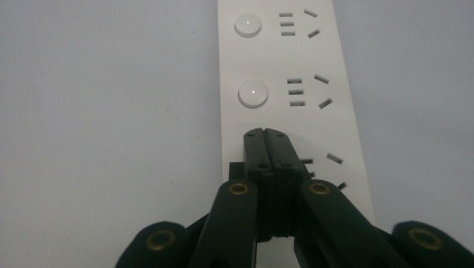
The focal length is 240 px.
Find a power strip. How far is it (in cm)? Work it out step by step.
Position in the image: (285, 92)
Endpoints: (222, 114), (352, 109)
Size in pixels = sqrt((352 - 222)^2 + (114 - 109)^2) = 130 px
Real size ≈ 6.8 cm
Depth = focal length * real size / size in pixels = 240 * 6.8 / 130 = 12.6 cm
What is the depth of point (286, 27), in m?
0.14
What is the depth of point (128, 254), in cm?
5.1
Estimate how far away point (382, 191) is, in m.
0.14
